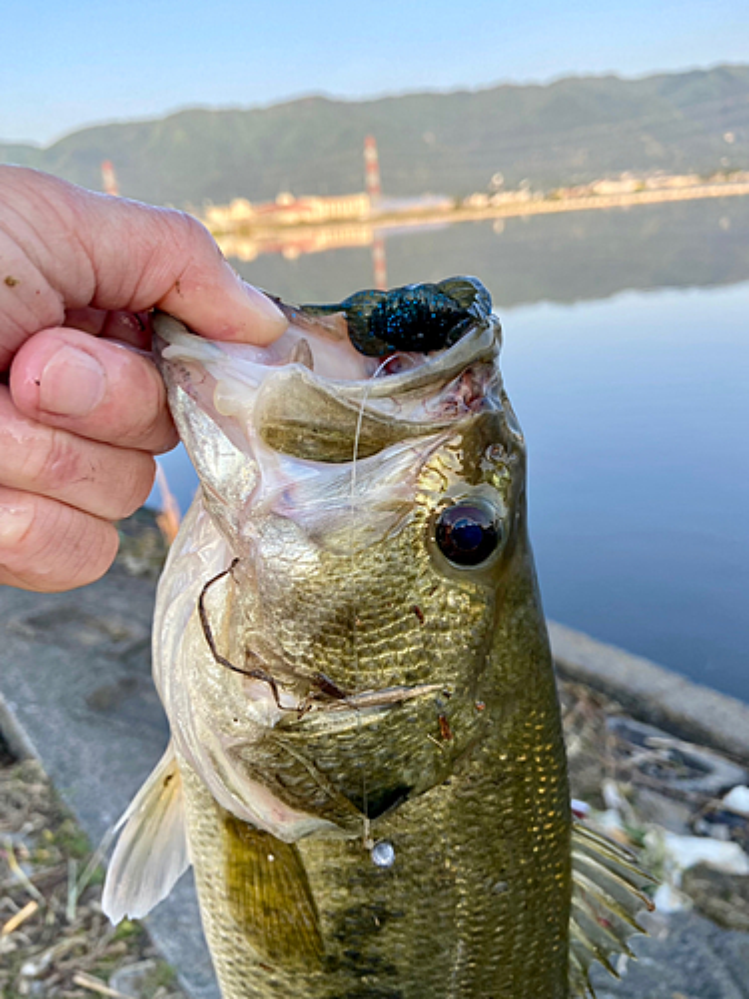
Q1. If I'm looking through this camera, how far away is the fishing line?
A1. Maybe 7.9 inches.

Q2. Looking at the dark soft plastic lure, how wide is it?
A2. The dark soft plastic lure: about 0.5 inches.

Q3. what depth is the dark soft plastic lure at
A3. Looks like 7.8 inches.

